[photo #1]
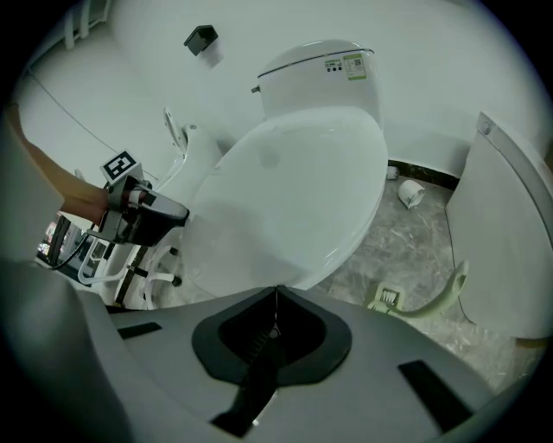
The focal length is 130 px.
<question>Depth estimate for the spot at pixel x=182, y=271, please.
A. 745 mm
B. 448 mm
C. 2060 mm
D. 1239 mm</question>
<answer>A. 745 mm</answer>
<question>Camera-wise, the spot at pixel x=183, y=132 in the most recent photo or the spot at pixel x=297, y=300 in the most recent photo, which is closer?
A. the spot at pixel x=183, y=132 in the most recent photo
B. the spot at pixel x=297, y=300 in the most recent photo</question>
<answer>B. the spot at pixel x=297, y=300 in the most recent photo</answer>
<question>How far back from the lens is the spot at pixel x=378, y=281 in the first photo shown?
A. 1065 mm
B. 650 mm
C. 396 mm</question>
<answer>C. 396 mm</answer>
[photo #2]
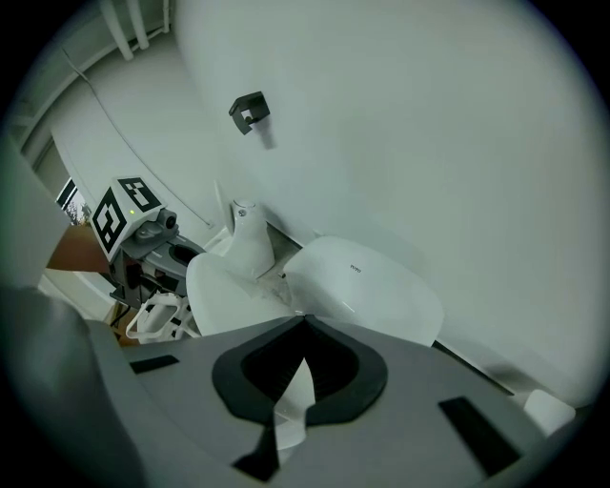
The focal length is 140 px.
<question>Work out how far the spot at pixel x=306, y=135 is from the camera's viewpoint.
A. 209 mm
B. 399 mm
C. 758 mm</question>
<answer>B. 399 mm</answer>
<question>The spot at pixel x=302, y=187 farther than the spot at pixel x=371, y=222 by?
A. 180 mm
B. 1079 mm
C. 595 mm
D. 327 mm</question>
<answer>A. 180 mm</answer>
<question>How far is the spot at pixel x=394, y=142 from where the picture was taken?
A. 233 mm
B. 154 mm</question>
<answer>A. 233 mm</answer>
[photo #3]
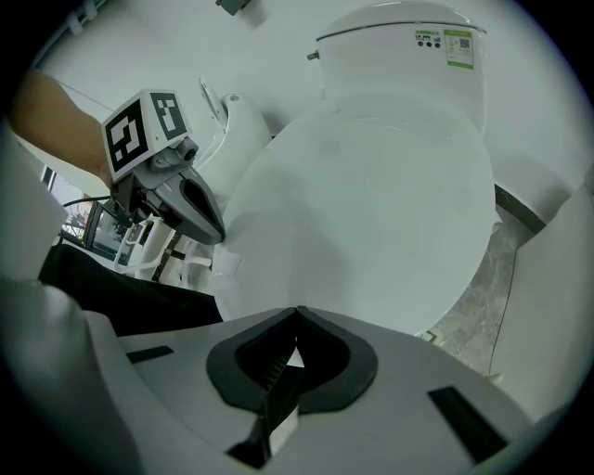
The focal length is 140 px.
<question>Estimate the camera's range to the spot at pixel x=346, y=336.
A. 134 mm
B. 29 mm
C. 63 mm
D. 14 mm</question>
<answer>C. 63 mm</answer>
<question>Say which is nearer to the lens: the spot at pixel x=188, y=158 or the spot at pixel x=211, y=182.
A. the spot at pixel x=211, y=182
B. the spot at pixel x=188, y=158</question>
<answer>B. the spot at pixel x=188, y=158</answer>
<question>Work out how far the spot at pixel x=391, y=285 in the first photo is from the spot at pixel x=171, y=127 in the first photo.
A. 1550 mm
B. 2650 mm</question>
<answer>A. 1550 mm</answer>
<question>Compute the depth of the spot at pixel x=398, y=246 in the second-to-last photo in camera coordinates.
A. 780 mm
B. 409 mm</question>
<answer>B. 409 mm</answer>
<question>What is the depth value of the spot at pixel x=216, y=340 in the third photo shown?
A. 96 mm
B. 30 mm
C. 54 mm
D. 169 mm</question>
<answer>C. 54 mm</answer>
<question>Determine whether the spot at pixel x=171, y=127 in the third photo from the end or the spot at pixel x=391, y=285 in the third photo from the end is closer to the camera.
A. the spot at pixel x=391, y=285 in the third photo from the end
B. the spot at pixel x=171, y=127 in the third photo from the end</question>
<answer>A. the spot at pixel x=391, y=285 in the third photo from the end</answer>
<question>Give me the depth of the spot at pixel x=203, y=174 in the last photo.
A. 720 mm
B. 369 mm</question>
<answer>A. 720 mm</answer>
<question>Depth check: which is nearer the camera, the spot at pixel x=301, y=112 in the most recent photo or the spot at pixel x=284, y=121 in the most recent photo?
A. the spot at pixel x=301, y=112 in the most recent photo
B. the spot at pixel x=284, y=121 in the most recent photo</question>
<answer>A. the spot at pixel x=301, y=112 in the most recent photo</answer>
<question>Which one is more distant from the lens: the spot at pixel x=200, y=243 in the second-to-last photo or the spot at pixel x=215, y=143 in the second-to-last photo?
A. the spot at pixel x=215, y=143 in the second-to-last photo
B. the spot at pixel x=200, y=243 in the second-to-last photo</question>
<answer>B. the spot at pixel x=200, y=243 in the second-to-last photo</answer>
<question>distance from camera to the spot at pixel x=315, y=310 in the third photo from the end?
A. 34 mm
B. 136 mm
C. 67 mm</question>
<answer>C. 67 mm</answer>
